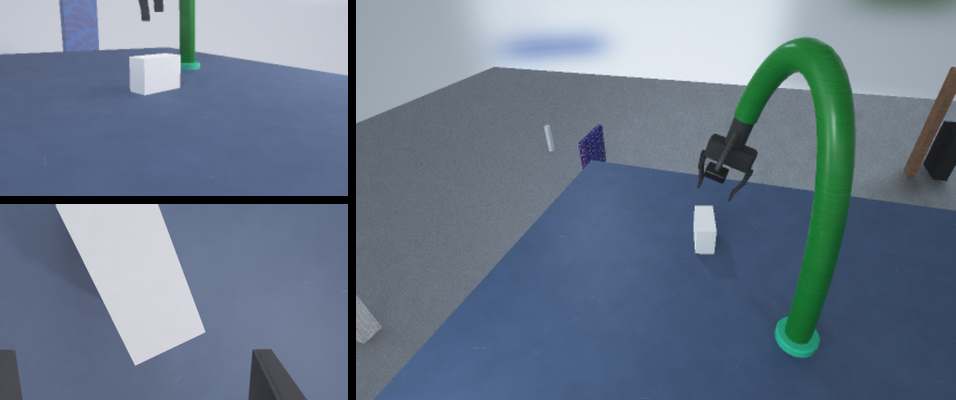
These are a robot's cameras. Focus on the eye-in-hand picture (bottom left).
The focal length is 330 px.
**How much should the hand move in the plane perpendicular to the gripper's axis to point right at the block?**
Left by 0.9 centimeters, up by 1.4 centimeters

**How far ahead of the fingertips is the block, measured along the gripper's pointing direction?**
9.1 centimeters

